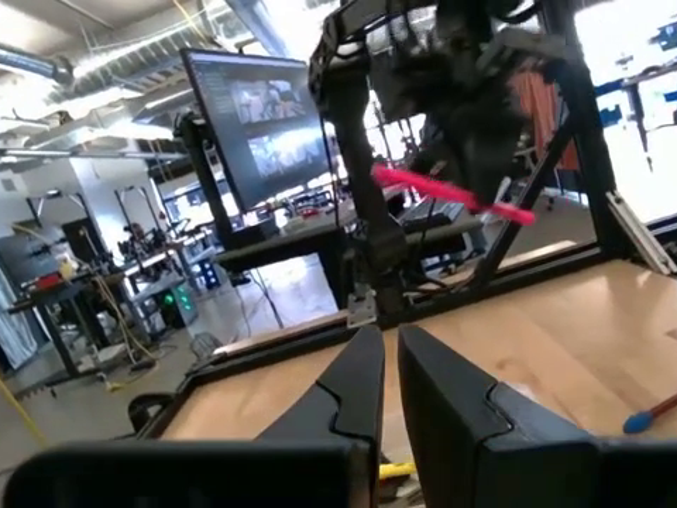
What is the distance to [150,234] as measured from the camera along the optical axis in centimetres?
480.2

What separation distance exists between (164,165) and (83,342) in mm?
1971

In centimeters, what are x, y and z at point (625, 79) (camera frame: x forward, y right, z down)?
(355.4, 226.5, -137.5)

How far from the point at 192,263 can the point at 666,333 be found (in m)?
4.804

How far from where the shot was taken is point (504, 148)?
0.355 metres

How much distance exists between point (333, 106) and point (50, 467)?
64.3cm

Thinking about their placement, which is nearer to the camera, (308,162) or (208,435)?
(208,435)

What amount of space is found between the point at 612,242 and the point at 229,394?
2.088 feet

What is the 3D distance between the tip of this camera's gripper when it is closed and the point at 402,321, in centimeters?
64.8

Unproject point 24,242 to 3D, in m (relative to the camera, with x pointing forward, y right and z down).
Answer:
(4.505, -3.097, -0.118)

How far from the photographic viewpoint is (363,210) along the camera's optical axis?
0.697 meters

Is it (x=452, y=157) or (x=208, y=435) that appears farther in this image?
(x=208, y=435)

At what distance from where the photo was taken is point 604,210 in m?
0.693

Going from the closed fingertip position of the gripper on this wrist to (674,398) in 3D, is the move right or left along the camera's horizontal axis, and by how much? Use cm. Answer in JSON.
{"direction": "right", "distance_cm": 26.6}

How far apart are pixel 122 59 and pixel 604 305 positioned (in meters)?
4.554

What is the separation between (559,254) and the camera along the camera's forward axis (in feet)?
2.482

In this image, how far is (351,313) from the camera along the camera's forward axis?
31.96 inches

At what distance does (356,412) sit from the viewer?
0.064 meters

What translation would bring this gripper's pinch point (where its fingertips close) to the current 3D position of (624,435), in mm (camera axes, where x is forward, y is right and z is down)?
(247, 216, 124)

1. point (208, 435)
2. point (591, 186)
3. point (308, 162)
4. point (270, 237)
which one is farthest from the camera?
point (308, 162)

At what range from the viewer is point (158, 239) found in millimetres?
4803

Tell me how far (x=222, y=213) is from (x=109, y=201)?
4.158 metres

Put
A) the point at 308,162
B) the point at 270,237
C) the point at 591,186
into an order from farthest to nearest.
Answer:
the point at 308,162, the point at 270,237, the point at 591,186

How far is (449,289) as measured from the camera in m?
0.757

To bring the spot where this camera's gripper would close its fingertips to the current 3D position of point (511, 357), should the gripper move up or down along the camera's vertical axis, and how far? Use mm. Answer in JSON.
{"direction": "down", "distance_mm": 101}

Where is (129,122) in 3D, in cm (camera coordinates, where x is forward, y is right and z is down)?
(489.8, -223.8, -141.1)

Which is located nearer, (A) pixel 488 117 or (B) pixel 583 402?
(A) pixel 488 117
